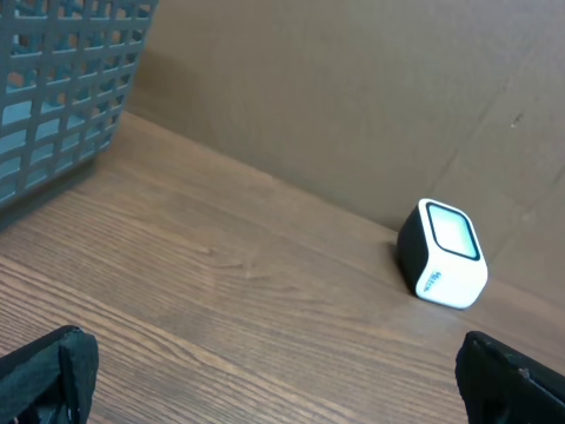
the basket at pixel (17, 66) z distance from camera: 23.0 centimeters
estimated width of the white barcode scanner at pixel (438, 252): 11.9 centimeters
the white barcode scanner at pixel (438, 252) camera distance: 46.8 centimeters
